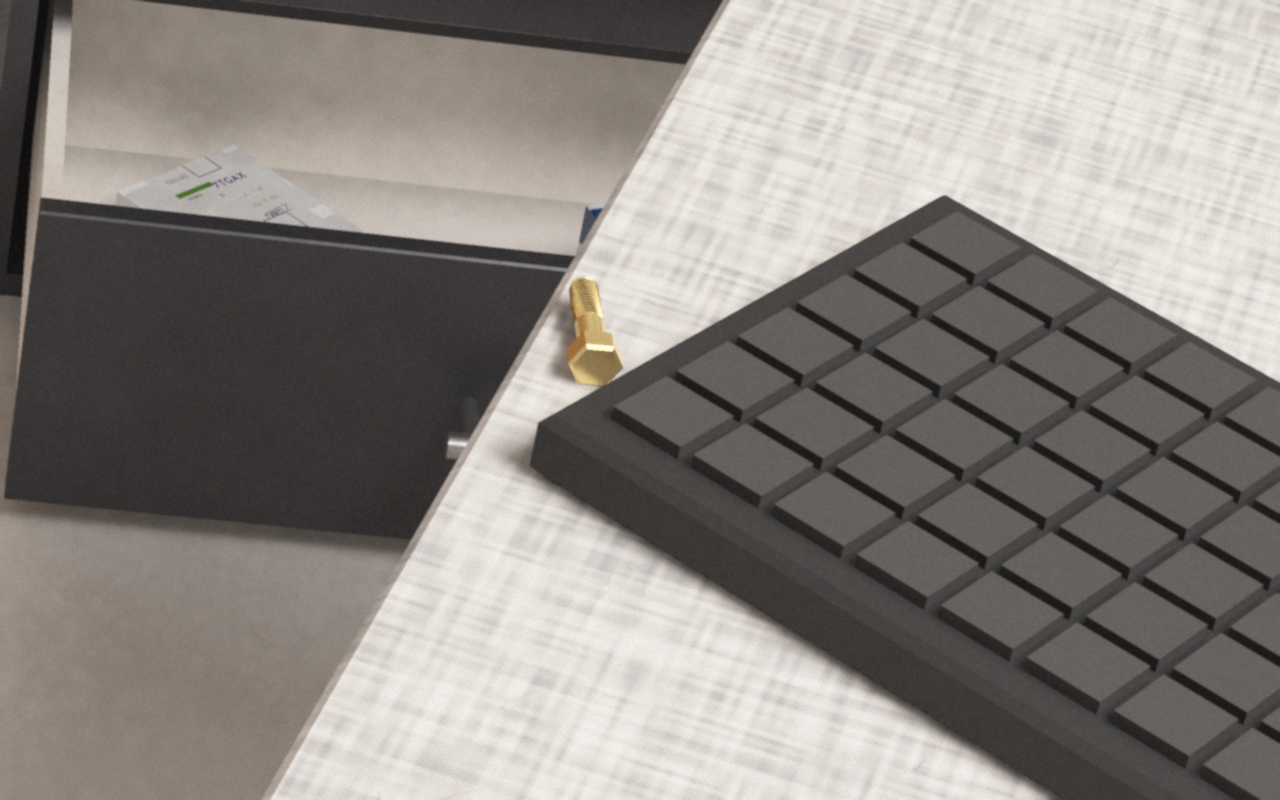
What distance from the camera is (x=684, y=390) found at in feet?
2.985

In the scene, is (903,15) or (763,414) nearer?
(763,414)

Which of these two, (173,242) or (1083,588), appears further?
(173,242)

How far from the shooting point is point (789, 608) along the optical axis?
878 millimetres

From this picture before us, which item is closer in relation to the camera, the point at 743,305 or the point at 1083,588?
the point at 1083,588

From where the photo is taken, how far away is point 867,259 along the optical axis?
3.164 ft

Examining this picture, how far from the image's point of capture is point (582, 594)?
0.881 m

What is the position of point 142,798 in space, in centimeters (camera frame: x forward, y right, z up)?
(189.2, -19.3, -15.4)

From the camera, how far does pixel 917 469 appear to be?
90.2cm

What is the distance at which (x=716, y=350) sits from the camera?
0.923 m

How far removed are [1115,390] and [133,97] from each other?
1339 mm

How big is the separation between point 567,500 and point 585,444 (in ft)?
0.042

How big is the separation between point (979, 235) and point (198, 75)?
128.4 centimetres

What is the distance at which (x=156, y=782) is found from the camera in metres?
1.901

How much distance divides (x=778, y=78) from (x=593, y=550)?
18.4 centimetres

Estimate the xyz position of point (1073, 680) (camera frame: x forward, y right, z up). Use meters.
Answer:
(0.856, 0.076, -0.049)

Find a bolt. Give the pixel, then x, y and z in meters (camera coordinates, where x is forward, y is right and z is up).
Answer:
(592, 337), at (0.933, -0.009, 0.012)

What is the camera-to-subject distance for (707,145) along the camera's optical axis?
1.017 metres
